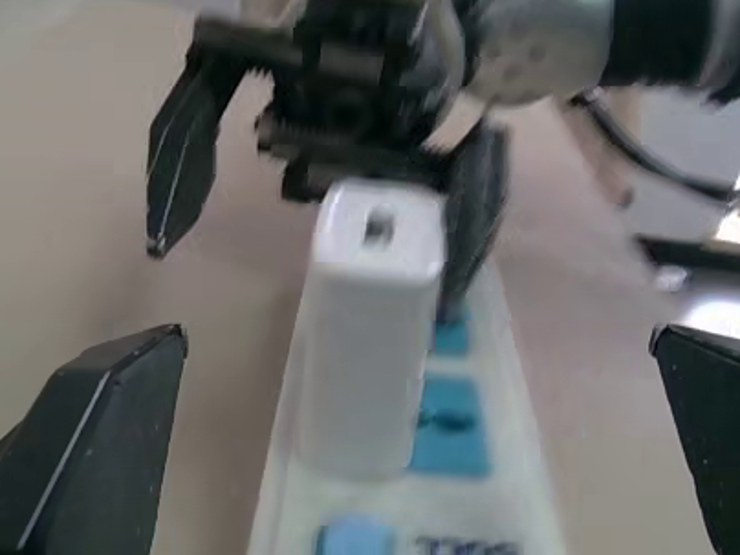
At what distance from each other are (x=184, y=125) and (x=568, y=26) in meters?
0.16

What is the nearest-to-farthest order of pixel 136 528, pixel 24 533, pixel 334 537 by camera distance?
pixel 24 533 < pixel 136 528 < pixel 334 537

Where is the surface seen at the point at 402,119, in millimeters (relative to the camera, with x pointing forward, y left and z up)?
(221, -10, 48)

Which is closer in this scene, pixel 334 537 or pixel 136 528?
pixel 136 528

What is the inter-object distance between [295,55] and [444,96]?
0.05 meters

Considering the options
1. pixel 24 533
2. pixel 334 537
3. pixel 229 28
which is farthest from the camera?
pixel 229 28

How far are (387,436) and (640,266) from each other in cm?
23.1

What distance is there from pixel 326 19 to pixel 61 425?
16.5 cm

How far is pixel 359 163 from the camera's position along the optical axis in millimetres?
223

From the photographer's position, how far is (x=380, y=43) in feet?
0.68

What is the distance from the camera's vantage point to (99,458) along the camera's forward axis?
0.07 metres

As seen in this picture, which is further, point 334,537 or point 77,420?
point 334,537

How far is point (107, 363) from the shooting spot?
0.08 m

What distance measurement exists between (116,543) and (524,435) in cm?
10.2

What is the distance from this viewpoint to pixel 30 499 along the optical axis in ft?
0.20

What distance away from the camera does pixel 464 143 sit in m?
0.20

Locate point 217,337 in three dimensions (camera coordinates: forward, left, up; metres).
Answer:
(0.240, 0.051, -0.020)

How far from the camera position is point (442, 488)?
140 millimetres

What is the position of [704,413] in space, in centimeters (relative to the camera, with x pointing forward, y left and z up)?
(9.1, -4.2, -1.7)

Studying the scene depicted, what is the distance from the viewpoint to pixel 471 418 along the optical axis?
15.7cm

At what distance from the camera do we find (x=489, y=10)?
0.27 metres

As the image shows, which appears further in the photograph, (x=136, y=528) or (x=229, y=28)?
(x=229, y=28)

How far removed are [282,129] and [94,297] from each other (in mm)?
92
